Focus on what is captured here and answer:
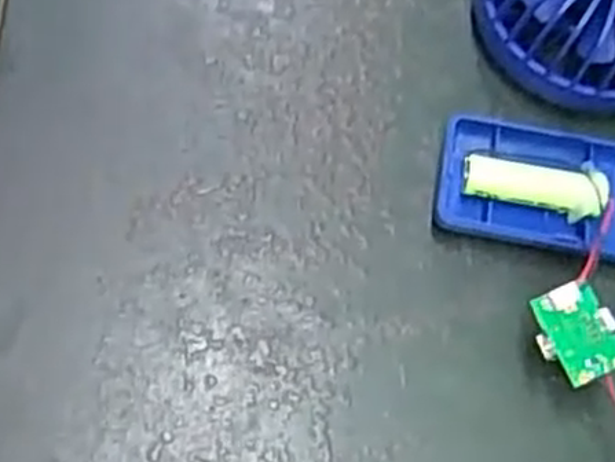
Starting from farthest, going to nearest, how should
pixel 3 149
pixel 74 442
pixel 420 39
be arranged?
1. pixel 420 39
2. pixel 3 149
3. pixel 74 442

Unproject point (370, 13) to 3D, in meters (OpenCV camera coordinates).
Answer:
(0.025, -0.086, 0.390)

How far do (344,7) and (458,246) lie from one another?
0.108 m

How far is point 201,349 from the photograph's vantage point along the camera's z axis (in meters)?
0.326

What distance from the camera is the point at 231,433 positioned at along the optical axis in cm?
31.5

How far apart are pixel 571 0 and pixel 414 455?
0.167m

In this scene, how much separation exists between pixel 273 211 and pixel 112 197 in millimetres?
58

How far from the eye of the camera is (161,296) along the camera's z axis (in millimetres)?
332

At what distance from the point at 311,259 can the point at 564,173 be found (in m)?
0.094

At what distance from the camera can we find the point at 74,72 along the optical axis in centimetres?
36.4

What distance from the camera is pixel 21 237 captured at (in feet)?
1.102

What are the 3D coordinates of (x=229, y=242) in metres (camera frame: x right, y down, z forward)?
(-0.028, 0.004, 0.343)

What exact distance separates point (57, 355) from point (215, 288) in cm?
5.9

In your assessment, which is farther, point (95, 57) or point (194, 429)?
point (95, 57)

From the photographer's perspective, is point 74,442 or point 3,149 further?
point 3,149

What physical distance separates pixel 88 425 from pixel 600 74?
0.713ft

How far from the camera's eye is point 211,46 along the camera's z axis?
0.375 m

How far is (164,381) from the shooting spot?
320 millimetres

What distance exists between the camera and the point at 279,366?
32.8 cm

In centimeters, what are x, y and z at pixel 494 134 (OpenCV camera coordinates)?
(6.7, -3.5, 35.8)

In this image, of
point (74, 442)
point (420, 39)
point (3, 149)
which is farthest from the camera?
point (420, 39)

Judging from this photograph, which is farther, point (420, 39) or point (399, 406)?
point (420, 39)

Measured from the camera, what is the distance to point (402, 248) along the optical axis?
34.9 cm
